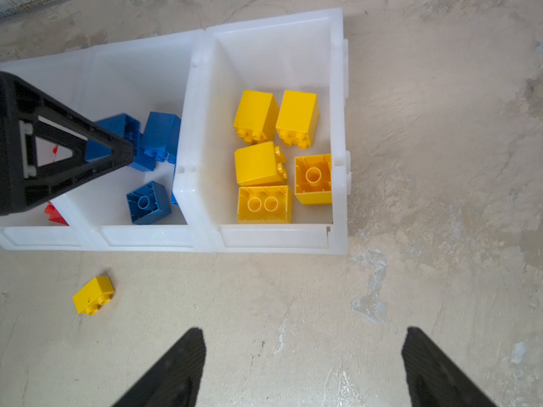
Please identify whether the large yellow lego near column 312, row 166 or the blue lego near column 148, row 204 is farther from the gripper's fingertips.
the blue lego

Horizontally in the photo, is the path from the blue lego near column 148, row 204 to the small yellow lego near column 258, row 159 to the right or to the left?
right

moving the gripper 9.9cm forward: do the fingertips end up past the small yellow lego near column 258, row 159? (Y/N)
N

